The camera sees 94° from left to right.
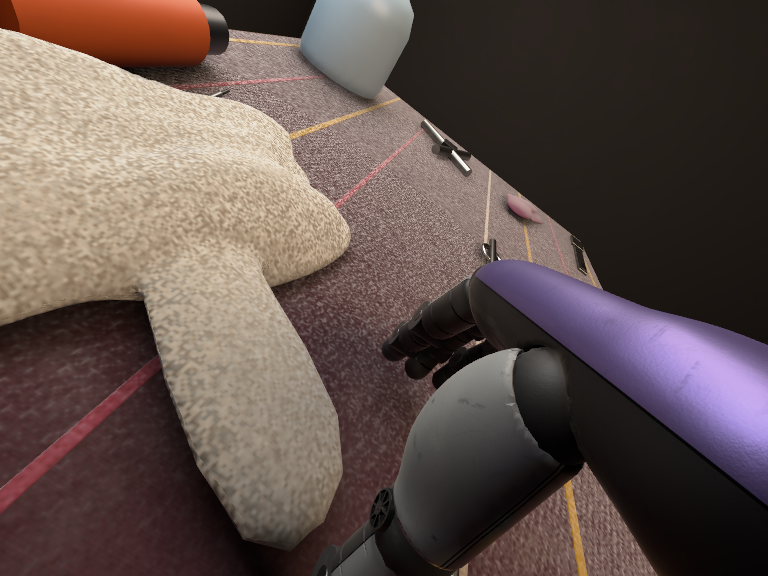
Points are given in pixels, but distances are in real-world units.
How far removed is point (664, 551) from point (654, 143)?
283.2 cm

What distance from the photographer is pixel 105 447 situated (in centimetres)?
21.2

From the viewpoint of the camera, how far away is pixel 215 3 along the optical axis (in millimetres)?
1623

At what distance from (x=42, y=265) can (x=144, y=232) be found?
2.44 inches

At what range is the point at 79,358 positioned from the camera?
234mm

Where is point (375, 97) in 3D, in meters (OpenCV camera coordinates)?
(-0.026, -0.587, 1.114)

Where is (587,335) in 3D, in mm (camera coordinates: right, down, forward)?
(63, 15, 111)

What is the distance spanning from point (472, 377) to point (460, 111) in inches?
102.90

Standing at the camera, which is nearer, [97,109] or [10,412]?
[10,412]

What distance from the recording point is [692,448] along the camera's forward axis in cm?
7.3

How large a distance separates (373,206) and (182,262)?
0.382 m

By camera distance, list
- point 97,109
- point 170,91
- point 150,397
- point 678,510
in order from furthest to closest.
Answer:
point 170,91 > point 97,109 > point 150,397 > point 678,510

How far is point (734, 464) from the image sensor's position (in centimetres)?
6.7

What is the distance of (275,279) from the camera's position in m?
0.355

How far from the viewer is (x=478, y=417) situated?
0.397 feet

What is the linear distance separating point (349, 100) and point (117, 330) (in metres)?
0.864

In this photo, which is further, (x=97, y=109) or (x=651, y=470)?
(x=97, y=109)

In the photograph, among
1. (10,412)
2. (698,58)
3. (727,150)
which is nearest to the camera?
(10,412)

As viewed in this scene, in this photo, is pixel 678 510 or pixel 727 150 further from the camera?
pixel 727 150

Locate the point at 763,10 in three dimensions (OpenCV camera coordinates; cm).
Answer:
(191.1, -139.7, 181.9)

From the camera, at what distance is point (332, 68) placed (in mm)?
920

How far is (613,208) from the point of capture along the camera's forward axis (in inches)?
96.81

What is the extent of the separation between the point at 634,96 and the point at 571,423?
8.955ft
